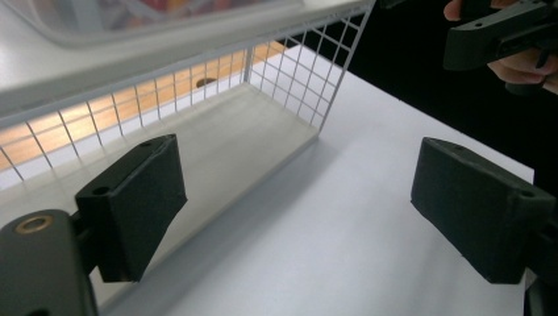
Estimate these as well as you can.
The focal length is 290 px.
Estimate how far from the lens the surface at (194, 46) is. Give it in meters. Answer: 0.153m
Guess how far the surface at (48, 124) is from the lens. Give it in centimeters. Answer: 34.0cm
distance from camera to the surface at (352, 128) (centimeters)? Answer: 46.8cm
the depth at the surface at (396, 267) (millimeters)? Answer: 310mm
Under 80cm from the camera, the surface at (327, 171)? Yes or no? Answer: yes
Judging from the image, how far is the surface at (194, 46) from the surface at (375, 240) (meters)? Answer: 0.282m
